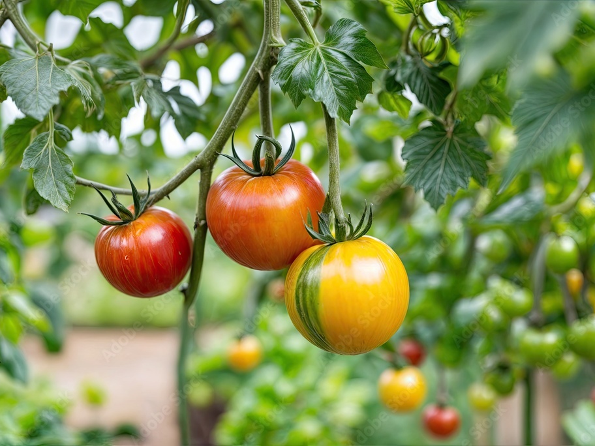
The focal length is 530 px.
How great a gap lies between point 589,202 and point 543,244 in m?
0.10

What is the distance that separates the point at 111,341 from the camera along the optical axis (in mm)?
3238

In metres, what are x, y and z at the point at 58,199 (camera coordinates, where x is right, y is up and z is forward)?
(-0.16, 0.02, 0.37)

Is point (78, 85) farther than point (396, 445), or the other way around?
point (396, 445)

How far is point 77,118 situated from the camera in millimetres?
523

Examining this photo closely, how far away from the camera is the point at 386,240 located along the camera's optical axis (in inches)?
35.7

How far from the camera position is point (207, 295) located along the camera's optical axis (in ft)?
9.70

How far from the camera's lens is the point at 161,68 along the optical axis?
2.34ft

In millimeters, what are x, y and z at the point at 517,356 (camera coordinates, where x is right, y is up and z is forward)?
(335, -203, 802)

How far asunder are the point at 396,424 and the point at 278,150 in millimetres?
1677

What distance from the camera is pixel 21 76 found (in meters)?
0.35

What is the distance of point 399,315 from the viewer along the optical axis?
353 millimetres

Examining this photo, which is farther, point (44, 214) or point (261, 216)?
point (44, 214)

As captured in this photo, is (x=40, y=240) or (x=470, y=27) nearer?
(x=470, y=27)

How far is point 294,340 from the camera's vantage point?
4.21 ft

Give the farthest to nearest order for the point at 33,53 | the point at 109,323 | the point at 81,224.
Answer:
the point at 109,323 → the point at 81,224 → the point at 33,53

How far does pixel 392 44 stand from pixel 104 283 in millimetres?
3325

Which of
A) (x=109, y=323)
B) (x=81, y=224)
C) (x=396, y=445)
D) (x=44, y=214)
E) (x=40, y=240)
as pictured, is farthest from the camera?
(x=109, y=323)

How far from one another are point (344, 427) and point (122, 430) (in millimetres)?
655

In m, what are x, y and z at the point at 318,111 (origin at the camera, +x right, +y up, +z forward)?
(0.03, 0.16, 0.76)

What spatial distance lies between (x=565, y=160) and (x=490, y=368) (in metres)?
0.34

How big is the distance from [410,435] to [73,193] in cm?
164

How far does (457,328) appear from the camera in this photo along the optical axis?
0.79m
